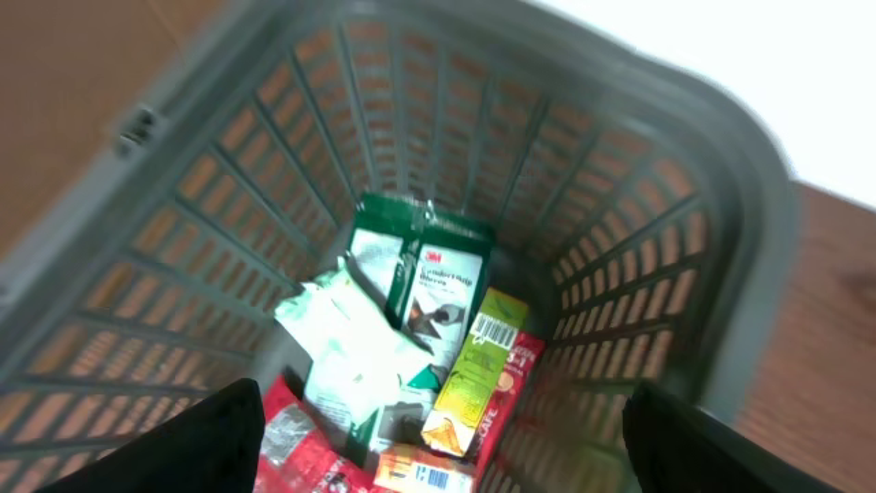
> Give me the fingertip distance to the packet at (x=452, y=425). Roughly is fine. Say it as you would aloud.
Twenty-seven centimetres.
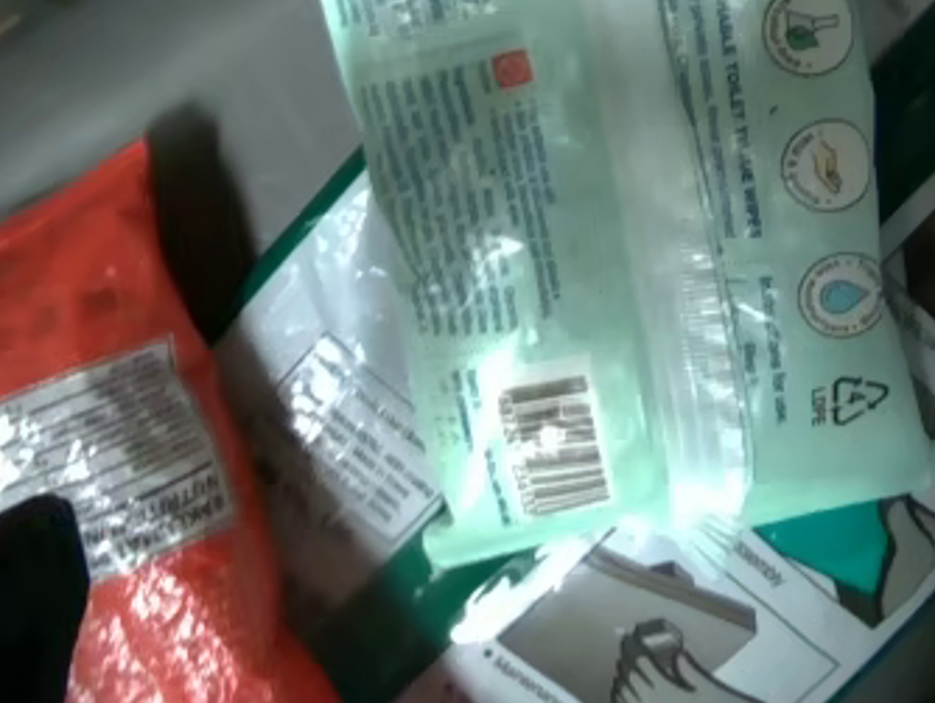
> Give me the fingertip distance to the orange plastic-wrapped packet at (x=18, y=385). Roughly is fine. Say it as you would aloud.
Eight centimetres.
